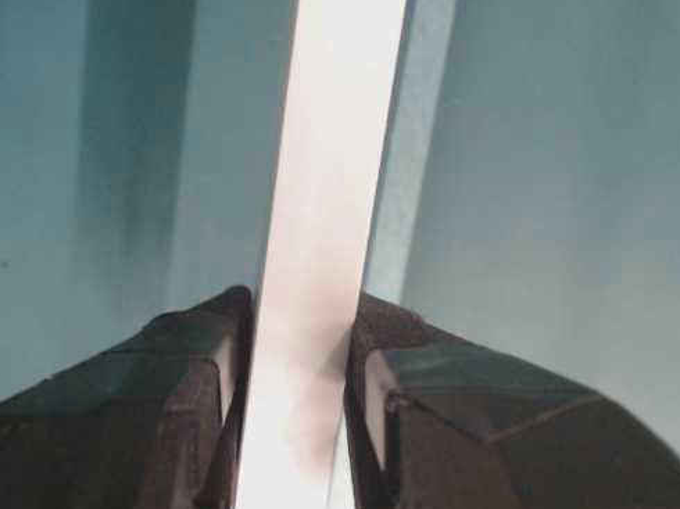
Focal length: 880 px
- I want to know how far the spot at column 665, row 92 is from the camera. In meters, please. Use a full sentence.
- The range from the camera to the spot at column 665, row 92 is 0.279 m.
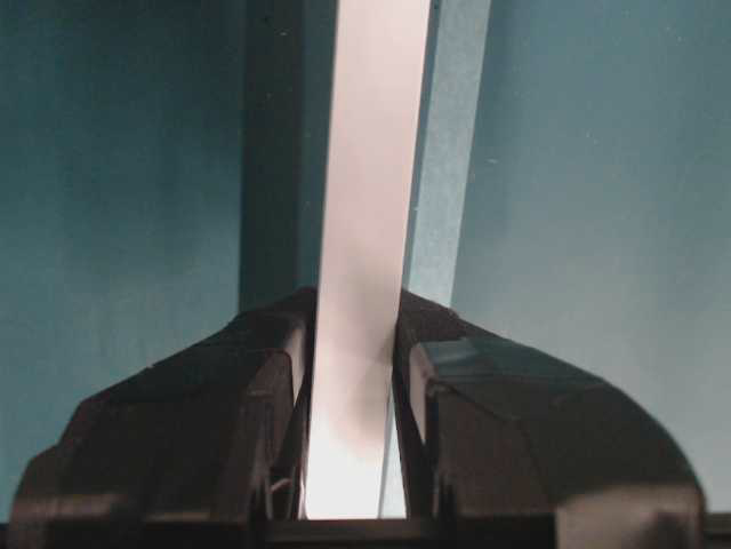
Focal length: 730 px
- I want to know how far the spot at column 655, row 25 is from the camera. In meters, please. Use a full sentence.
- The range from the camera to the spot at column 655, row 25 is 0.170 m.
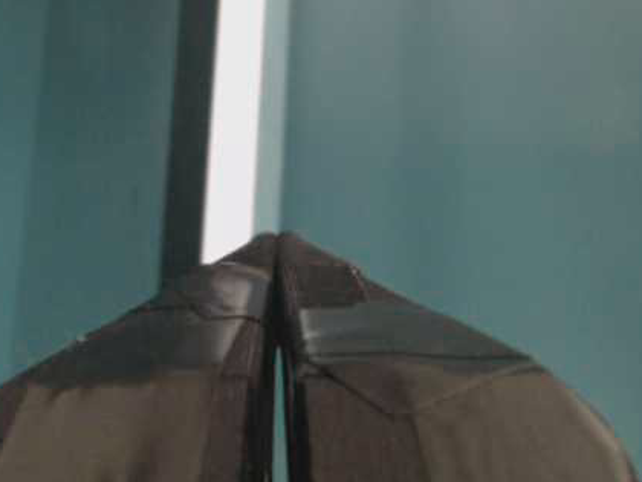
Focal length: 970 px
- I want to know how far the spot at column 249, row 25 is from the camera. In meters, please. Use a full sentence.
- The range from the camera to the spot at column 249, row 25 is 0.367 m.
